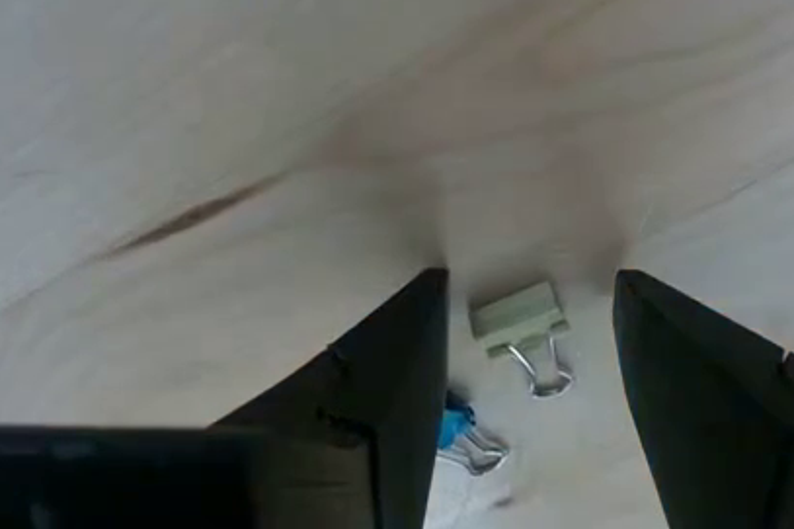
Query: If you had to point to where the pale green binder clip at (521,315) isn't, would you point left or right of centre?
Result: left
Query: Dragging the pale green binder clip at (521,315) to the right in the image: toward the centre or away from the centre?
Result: away from the centre
